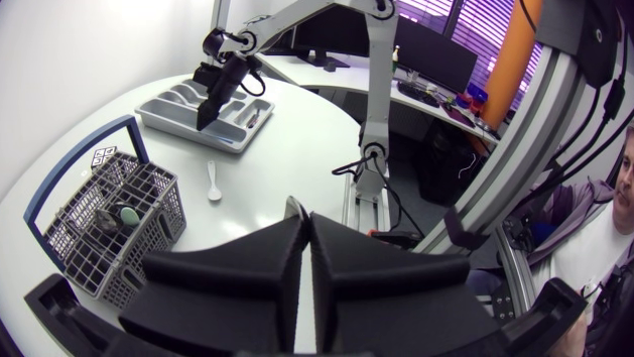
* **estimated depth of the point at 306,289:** 34 cm.
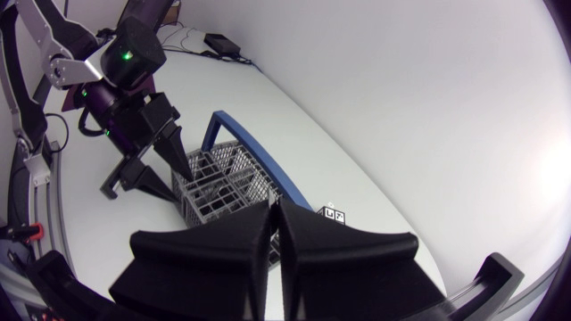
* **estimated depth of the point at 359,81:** 66 cm.
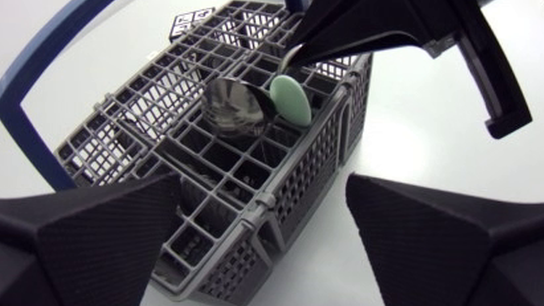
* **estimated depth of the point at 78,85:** 42 cm.
